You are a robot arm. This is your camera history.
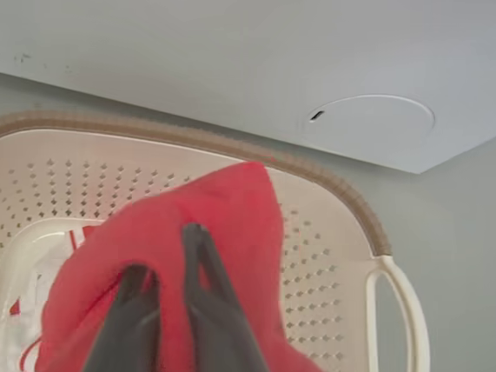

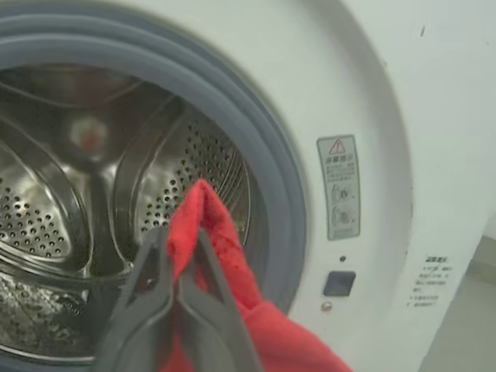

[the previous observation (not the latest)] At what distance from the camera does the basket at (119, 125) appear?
275 mm
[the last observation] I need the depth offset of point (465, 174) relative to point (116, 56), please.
80 mm
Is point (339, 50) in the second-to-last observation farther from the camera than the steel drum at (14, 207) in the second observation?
No
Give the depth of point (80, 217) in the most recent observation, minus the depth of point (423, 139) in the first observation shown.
211 mm
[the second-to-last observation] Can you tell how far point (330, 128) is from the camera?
441 mm
